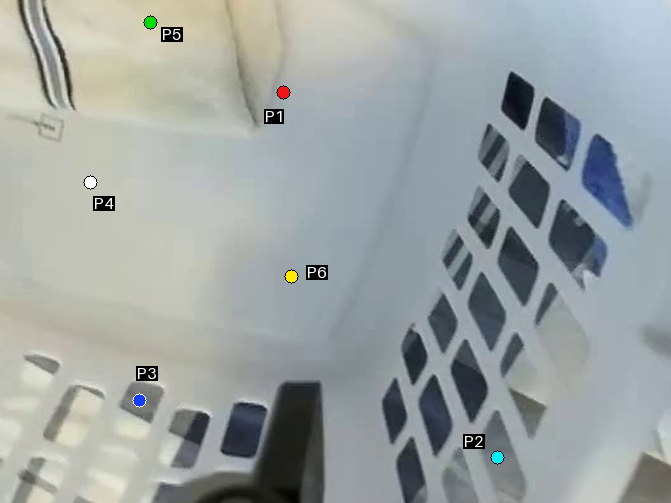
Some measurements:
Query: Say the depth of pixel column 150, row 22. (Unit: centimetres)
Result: 48.7
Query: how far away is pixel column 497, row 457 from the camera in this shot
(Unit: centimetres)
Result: 38.3
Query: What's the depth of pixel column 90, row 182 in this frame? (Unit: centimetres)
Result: 55.4
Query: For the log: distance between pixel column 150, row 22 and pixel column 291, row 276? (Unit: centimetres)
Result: 16.9
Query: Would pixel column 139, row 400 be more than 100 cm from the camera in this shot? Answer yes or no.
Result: No
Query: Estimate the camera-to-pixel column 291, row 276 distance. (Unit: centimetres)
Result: 56.8
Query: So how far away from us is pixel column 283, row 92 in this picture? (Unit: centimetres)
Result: 53.0
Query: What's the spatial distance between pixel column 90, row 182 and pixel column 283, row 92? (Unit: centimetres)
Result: 12.7
